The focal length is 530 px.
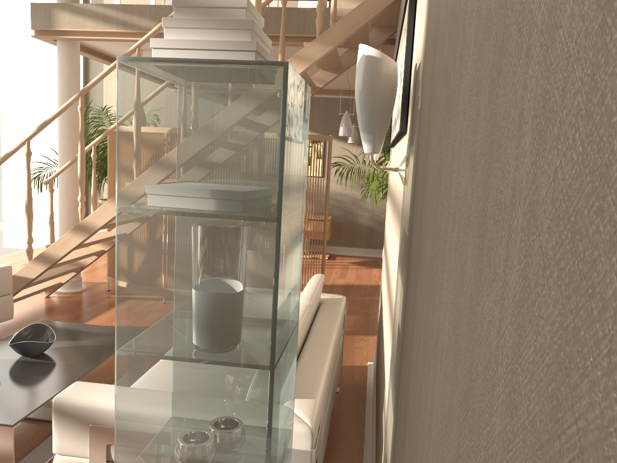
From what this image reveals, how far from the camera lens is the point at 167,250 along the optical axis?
44.8 inches

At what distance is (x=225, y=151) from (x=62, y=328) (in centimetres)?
270

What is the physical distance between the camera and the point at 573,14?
0.77ft

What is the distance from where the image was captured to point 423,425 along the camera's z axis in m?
0.68

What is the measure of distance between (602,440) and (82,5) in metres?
5.50

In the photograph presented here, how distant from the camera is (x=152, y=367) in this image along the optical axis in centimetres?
118

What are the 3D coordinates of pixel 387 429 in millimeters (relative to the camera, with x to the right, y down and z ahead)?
(227, 566, 1528)

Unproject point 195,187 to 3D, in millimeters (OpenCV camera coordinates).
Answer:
(-235, -92, 1114)

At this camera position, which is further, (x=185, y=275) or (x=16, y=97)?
(x=16, y=97)

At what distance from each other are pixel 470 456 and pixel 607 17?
308mm

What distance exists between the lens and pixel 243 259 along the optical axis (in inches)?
44.1

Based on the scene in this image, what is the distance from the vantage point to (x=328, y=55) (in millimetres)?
3874

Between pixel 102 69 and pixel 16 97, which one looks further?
pixel 102 69

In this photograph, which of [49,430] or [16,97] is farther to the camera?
[16,97]

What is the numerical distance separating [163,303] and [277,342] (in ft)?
0.85

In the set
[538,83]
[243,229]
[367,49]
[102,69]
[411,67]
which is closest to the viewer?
[538,83]

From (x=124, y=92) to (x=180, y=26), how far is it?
7.4 inches

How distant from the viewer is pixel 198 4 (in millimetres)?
1147

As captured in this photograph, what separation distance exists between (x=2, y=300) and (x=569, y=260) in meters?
4.14

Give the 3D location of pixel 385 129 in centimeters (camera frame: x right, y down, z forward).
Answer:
(20, -26, 137)

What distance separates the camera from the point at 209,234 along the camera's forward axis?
1.12m

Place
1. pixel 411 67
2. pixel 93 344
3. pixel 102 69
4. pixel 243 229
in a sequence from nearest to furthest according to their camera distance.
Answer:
pixel 243 229
pixel 411 67
pixel 93 344
pixel 102 69

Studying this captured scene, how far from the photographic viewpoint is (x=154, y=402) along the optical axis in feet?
3.89
